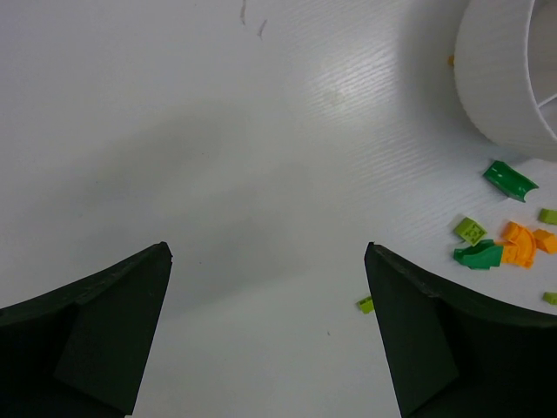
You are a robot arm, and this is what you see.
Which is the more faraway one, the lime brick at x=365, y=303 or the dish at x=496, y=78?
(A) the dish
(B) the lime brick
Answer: B
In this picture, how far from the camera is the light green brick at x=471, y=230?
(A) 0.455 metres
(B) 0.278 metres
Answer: B
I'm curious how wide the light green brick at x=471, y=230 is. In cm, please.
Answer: 2.1 centimetres.
